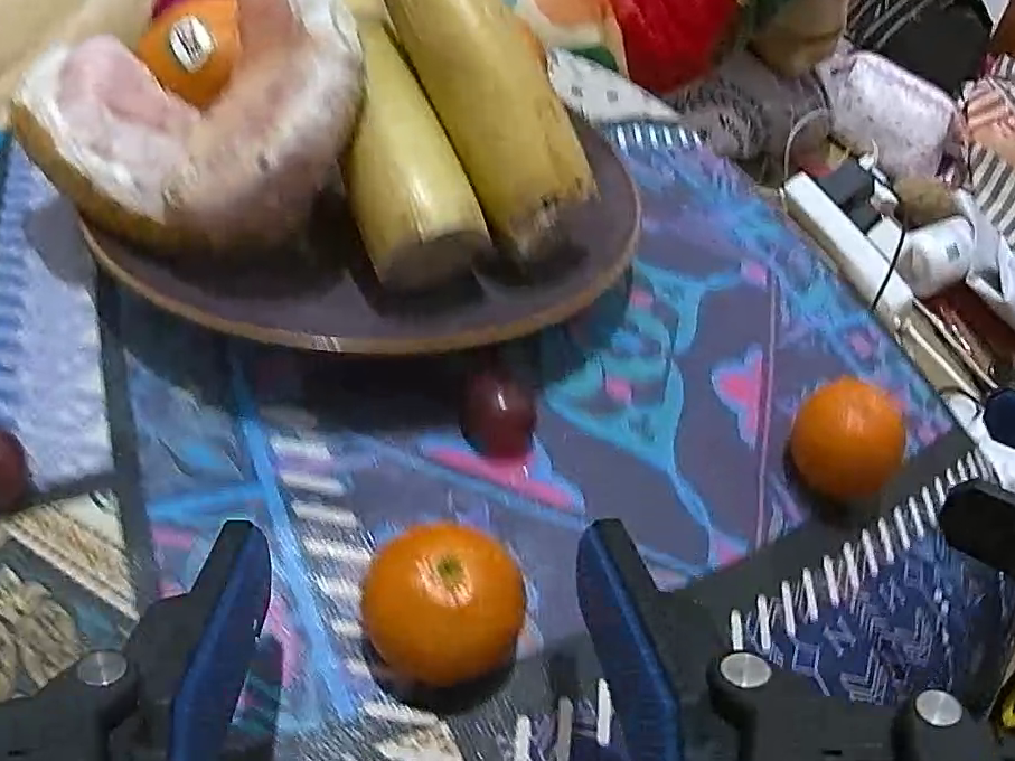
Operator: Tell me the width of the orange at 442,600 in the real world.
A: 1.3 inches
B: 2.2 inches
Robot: A
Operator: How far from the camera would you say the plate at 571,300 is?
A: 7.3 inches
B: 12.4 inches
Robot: A
